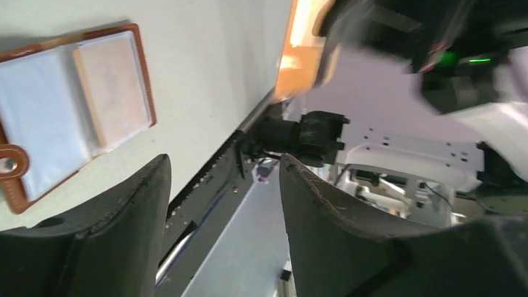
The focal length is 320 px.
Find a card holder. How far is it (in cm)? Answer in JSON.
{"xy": [58, 96], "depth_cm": 23.0}
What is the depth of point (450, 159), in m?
0.445
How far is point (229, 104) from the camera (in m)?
0.488
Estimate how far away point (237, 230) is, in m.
0.559
